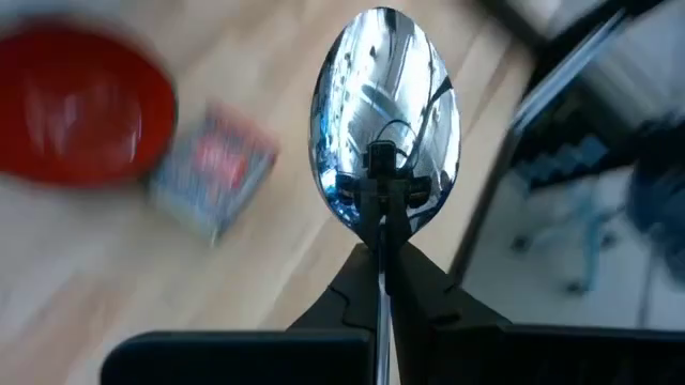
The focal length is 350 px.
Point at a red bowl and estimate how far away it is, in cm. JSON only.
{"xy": [89, 96], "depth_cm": 23.4}
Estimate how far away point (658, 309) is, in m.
1.709
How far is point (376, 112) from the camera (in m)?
0.102
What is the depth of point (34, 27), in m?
0.204
